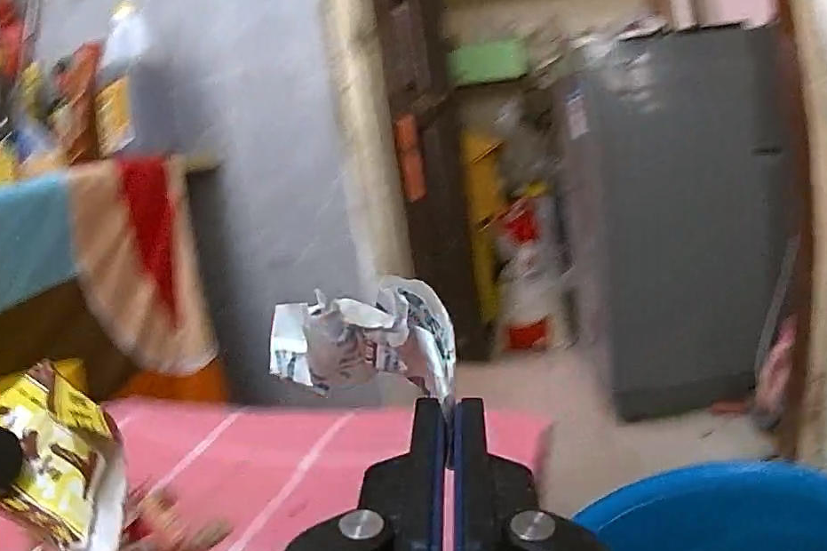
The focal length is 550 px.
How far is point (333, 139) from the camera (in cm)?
76.1
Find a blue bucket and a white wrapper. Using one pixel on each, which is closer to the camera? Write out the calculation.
Blue bucket: pixel (803, 536), depth ≈ 33.0 cm
White wrapper: pixel (324, 347), depth ≈ 11.7 cm
Depths: 11.7 < 33.0
Closer: white wrapper
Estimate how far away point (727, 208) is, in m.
1.047
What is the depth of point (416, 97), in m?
1.524
